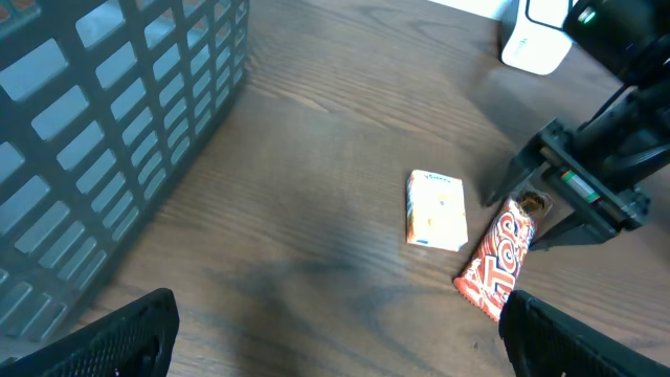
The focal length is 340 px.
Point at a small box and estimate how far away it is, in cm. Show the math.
Location: (436, 202)
Edge pixels: (437, 174), (437, 247)
Size in the image = 247 − 174 = 73 px
True size ≈ 7.3 cm
Depth = focal length × true size / size in the image = 340 × 7.3 / 73 = 34.0 cm
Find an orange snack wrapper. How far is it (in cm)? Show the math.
Location: (485, 283)
Edge pixels: (483, 240), (523, 259)
Size in the image = √((523 − 483)² + (259 − 240)²) = 44 px
True size ≈ 4.3 cm
Depth = focal length × true size / size in the image = 340 × 4.3 / 44 = 33.2 cm
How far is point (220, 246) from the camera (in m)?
0.289
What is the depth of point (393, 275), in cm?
30.6
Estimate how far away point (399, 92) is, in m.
0.437
